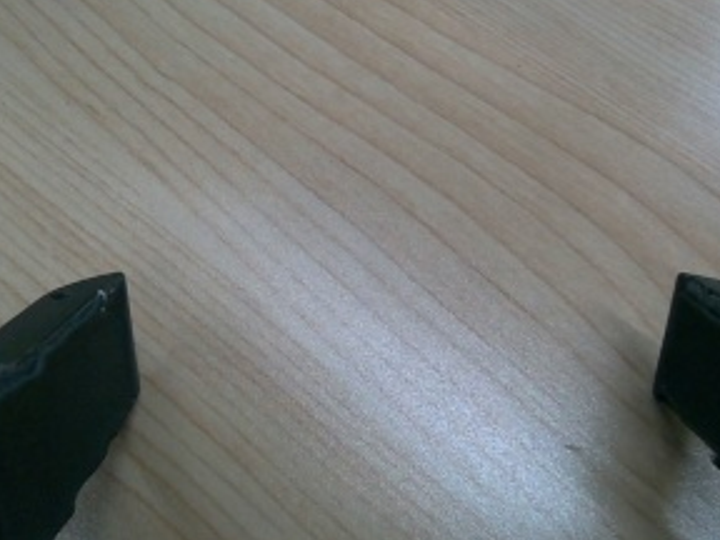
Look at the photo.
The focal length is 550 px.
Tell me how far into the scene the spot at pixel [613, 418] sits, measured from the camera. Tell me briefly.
Around 97 mm.
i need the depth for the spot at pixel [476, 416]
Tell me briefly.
It's 96 mm away.
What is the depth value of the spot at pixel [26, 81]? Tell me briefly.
Looks like 129 mm.
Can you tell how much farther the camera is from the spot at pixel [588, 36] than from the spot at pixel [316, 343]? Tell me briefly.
Looks like 36 mm.
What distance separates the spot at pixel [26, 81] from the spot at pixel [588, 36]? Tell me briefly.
140 mm or so.
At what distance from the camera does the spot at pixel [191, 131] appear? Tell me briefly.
I'd say 123 mm.
